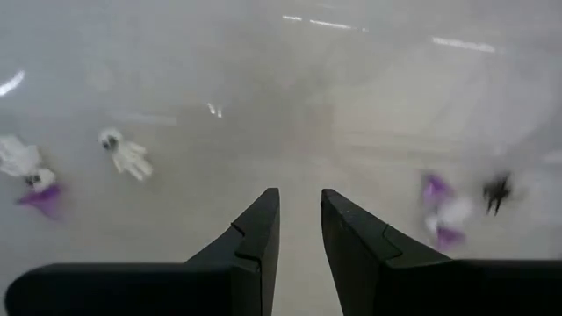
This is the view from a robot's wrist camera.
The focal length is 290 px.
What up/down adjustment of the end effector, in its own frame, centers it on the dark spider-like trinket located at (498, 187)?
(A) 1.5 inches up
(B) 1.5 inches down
(B) 1.5 inches down
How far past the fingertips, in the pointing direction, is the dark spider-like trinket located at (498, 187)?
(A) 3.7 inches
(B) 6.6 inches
(A) 3.7 inches
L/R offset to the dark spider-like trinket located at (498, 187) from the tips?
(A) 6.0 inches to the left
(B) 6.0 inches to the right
(B) 6.0 inches to the right
